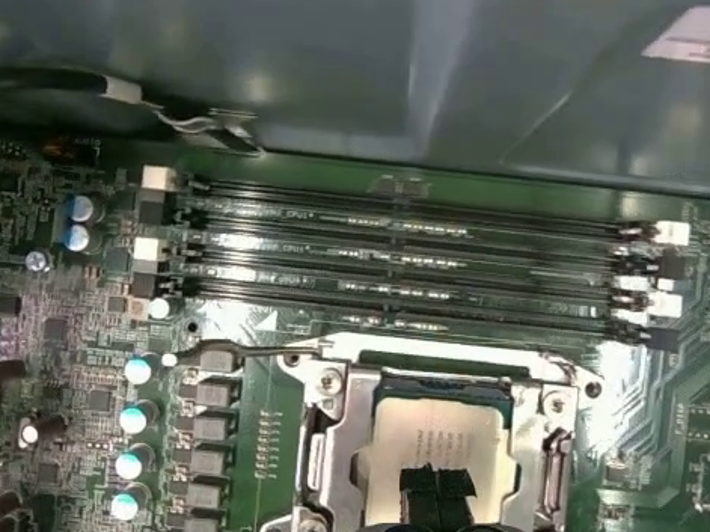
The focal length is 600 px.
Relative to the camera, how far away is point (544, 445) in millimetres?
180

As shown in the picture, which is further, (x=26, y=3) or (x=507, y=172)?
(x=507, y=172)

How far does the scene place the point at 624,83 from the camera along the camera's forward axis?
95 mm

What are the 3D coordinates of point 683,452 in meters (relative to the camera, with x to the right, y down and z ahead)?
(0.104, 0.060, 0.181)

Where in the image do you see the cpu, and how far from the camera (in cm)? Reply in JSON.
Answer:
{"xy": [437, 436], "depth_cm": 17.8}

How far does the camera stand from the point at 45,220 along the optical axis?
19.5 cm

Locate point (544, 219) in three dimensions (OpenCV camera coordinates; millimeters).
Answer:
(59, -15, 182)

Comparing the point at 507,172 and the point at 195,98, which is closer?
the point at 195,98

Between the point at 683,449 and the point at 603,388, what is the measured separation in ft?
0.108

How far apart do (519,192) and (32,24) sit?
132 mm

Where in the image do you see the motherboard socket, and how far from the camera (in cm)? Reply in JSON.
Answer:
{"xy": [320, 443], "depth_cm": 18.1}

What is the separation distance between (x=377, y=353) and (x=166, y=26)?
0.376 feet

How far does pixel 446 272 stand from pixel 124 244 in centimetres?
10.2

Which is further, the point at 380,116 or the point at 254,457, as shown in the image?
the point at 254,457

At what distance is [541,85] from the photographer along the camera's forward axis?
0.334 ft

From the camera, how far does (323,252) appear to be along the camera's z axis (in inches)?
7.38

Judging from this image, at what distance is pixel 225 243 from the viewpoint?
18.8cm

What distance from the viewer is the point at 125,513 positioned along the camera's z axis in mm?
185

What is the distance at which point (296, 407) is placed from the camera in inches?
7.45
